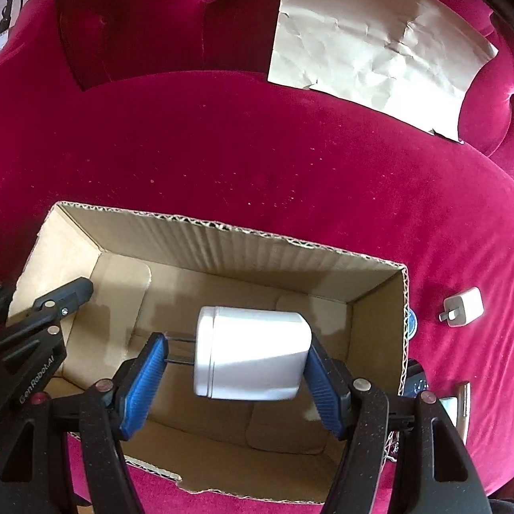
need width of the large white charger 0.047 meters.
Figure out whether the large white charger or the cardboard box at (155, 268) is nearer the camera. The large white charger.
